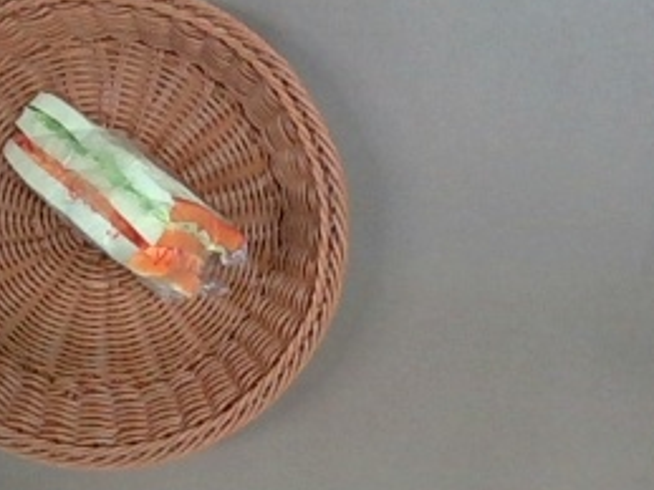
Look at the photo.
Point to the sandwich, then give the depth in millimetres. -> (127, 200), 516 mm
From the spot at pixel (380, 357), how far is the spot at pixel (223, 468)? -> Estimated: 129 mm.
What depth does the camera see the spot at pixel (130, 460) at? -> 582 mm.
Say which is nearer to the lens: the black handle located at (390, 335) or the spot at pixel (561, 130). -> I can't find the black handle in this picture.
